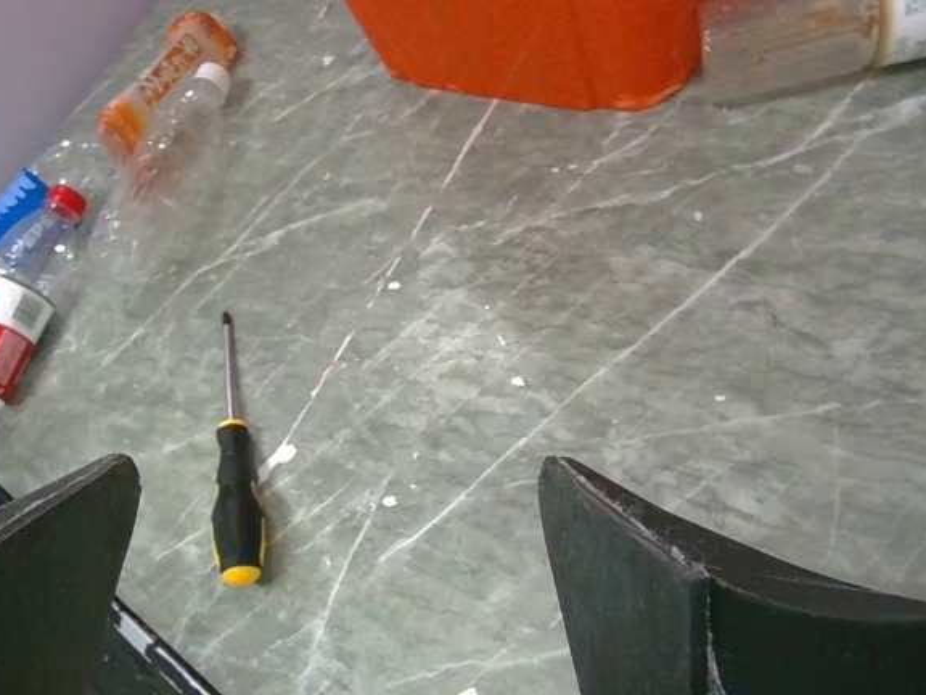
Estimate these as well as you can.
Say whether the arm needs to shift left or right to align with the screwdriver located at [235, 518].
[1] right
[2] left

[2] left

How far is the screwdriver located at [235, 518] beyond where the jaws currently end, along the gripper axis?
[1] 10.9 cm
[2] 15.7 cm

[1] 10.9 cm

